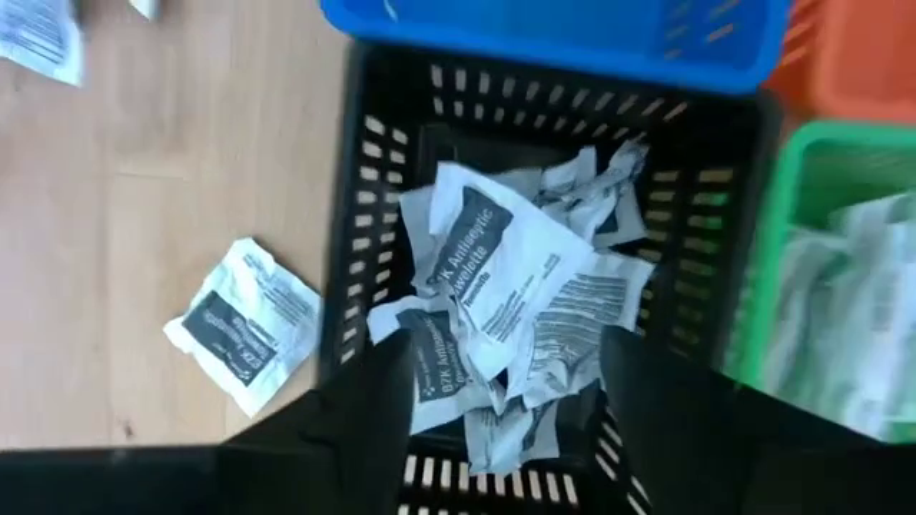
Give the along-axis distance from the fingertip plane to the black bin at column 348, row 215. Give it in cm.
2.2cm.

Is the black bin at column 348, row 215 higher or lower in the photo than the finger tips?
Higher.

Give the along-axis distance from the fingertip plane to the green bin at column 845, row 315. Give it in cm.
3.0cm.

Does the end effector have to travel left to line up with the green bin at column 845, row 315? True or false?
False.

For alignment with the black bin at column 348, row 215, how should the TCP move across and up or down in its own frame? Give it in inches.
1.6in left, then 1.0in up.

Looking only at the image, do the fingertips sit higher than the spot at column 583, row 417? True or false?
True.

